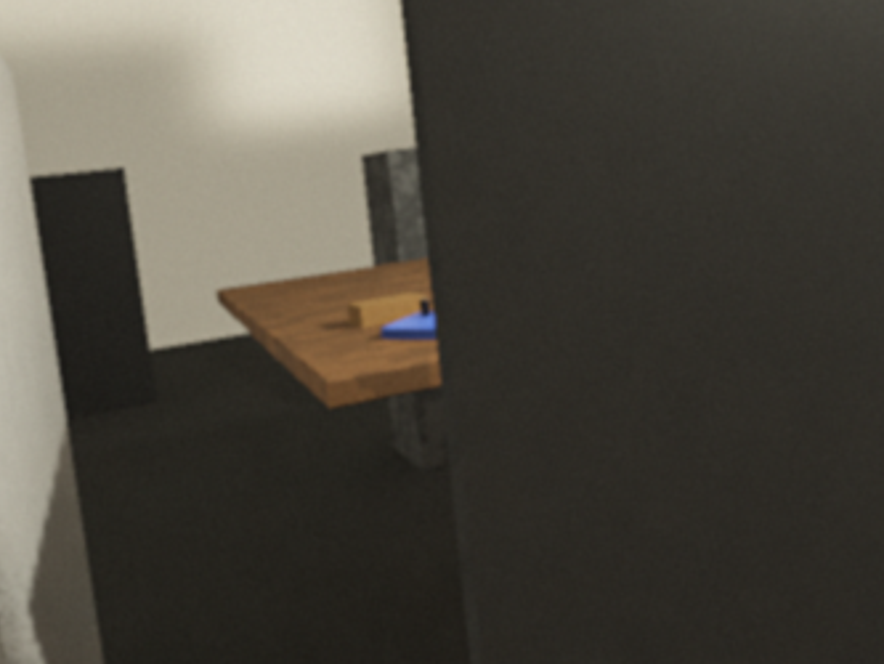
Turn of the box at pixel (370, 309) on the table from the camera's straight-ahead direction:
63 degrees
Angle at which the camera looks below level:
11 degrees
